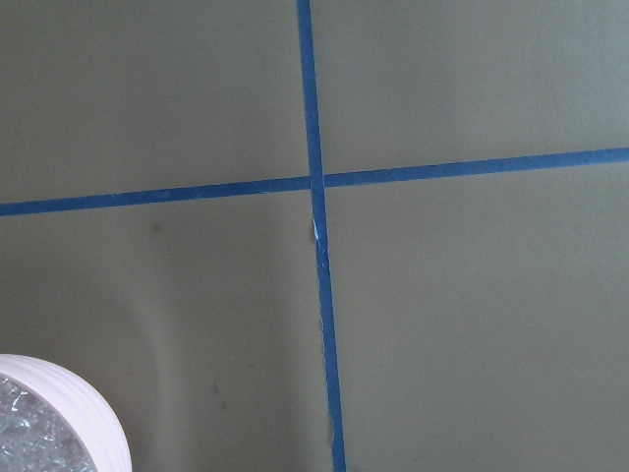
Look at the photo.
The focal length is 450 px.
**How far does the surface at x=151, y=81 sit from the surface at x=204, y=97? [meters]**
0.044 meters

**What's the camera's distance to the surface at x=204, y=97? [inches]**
13.9 inches

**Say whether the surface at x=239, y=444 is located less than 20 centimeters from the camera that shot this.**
no

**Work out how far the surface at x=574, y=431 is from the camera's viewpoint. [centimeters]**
34.6 centimeters

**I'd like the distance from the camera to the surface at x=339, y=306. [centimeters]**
35.3 centimeters

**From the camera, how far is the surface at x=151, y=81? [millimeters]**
354 millimeters

